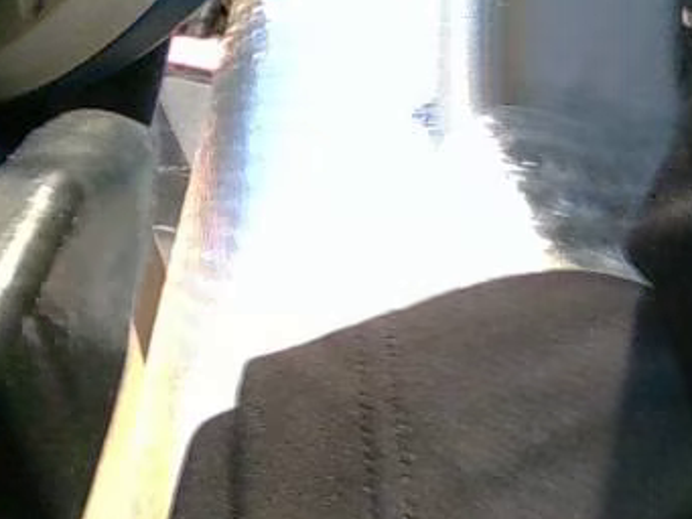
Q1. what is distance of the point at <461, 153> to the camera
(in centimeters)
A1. around 17.8 centimeters

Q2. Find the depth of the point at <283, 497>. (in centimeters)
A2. around 9.7 centimeters

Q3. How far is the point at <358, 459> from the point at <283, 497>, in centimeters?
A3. around 1.0 centimeters

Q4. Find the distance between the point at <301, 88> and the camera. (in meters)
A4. around 0.209 meters

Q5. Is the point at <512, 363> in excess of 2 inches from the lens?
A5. yes

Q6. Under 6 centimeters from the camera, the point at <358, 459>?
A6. no

